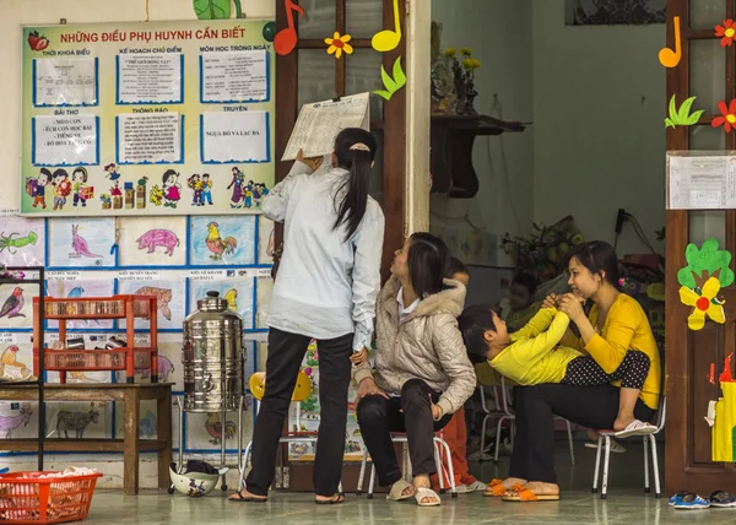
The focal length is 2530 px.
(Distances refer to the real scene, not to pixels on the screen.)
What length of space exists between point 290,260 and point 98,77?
253cm

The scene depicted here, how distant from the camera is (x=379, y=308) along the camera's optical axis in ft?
39.1

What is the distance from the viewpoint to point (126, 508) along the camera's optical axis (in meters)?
11.2

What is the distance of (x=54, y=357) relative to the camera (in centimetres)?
1275

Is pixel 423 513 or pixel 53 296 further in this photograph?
pixel 53 296

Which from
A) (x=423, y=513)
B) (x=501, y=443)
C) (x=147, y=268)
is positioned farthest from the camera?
(x=501, y=443)

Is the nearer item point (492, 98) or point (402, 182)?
point (402, 182)

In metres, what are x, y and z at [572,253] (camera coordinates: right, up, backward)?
(0.98, 0.04, -12.15)

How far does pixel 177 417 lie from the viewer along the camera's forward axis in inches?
515

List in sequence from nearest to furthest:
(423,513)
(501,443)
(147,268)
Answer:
(423,513)
(147,268)
(501,443)

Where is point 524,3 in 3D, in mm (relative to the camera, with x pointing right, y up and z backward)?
(1323, 2195, -21436)

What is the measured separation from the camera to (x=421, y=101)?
41.7 ft

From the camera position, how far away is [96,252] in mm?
13267

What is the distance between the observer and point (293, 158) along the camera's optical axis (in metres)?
12.1

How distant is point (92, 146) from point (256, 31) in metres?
1.09

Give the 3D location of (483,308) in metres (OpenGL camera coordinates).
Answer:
(0.55, -0.22, -12.12)

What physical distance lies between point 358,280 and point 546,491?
4.45ft

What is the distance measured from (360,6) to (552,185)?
30.6 feet

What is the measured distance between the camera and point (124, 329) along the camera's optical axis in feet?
43.6

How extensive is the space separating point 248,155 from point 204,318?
1017 mm

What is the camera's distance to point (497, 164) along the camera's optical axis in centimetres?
1952

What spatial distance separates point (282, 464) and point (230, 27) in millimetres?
2308

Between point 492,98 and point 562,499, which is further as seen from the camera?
point 492,98
